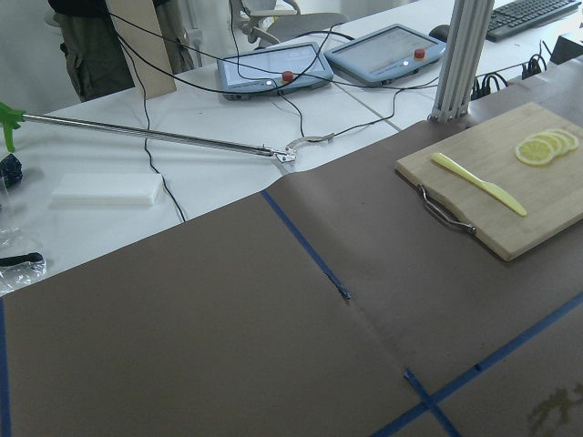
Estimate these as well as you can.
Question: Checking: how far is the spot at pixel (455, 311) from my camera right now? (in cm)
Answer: It's 51.8 cm away.

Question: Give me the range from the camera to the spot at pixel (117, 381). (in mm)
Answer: That's 480 mm.

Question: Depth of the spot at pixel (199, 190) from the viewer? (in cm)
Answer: That's 86.3 cm.

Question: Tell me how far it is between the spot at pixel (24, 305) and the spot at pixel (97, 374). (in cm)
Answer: About 16.2 cm apart.

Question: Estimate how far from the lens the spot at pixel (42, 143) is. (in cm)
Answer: It's about 101.4 cm away.

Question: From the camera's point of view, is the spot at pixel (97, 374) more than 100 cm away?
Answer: no

